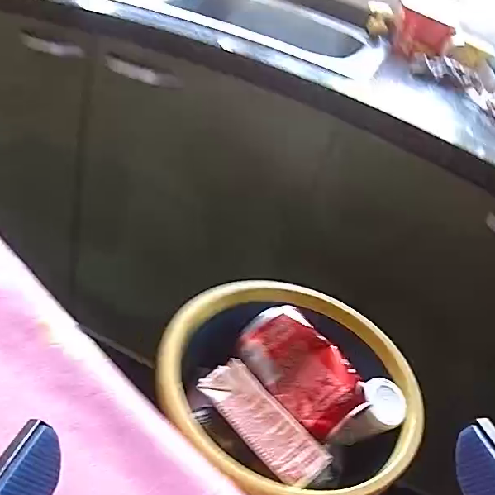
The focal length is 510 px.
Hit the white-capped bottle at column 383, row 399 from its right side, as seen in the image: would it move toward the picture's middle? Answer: yes
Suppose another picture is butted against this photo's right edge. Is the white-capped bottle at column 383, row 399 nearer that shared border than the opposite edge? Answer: yes
